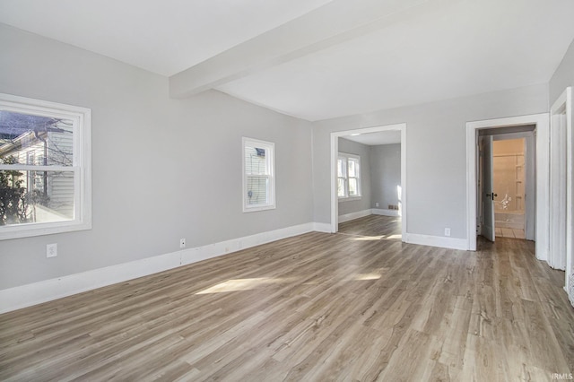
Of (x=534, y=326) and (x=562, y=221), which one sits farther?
(x=562, y=221)

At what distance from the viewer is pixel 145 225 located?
3521 mm

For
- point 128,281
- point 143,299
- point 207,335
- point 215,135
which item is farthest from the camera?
point 215,135

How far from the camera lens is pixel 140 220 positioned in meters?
3.47

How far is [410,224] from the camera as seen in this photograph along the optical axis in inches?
207

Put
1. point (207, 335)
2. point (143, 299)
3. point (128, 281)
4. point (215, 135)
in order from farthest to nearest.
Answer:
point (215, 135) → point (128, 281) → point (143, 299) → point (207, 335)

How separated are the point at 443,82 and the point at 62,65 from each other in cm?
486

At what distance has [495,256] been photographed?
431cm

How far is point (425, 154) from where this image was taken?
16.7 feet

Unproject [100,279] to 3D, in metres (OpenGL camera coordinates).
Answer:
(-2.17, -1.02, -3.10)

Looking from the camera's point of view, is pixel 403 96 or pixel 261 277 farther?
pixel 403 96

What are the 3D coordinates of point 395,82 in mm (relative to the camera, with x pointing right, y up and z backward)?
(1610, 1610, -3982)

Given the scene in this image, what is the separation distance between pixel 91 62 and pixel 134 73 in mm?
451

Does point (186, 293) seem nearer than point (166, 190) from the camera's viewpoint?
Yes

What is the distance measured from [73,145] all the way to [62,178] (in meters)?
0.38

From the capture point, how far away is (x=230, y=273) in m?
3.57

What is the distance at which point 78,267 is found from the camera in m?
2.96

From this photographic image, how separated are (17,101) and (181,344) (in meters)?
2.79

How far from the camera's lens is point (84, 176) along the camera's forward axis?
3.00 m

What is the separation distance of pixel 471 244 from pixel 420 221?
88 centimetres

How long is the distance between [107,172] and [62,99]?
87cm

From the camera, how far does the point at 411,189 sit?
5.23m

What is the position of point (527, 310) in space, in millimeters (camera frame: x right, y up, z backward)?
(2231, -1109, -2477)
